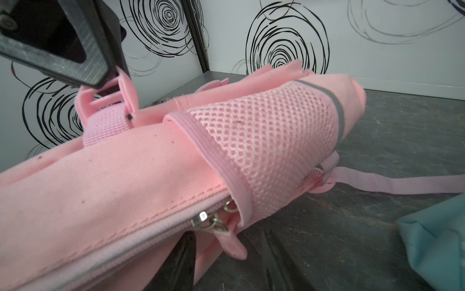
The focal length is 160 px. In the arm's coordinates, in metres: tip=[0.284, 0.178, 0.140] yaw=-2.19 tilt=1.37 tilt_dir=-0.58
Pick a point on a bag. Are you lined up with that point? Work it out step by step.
Bag: pixel (201, 163)
Spot straight below the gripper: (225, 237)
Gap right in the picture: about -0.001 m
Gap up in the picture: about 0.012 m
Picture right, in the arm's axes = (cos(yaw), sin(yaw)) = (cos(-2.19), sin(-2.19)) = (-0.580, -0.814)
Picture up, in the arm's axes = (-sin(yaw), cos(yaw)) = (0.814, -0.580)
Move = gap right * picture right + gap up * picture up = -0.001 * (-0.580, -0.814) + 0.012 * (0.814, -0.580) = (0.010, -0.006) m
Goal = tip + move = (0.284, 0.178) + (0.010, -0.006) = (0.294, 0.172) m
Distance to move = sqrt(0.010^2 + (-0.006)^2) = 0.012 m
Lined up (within 0.02 m)? 0.012 < 0.02, so yes
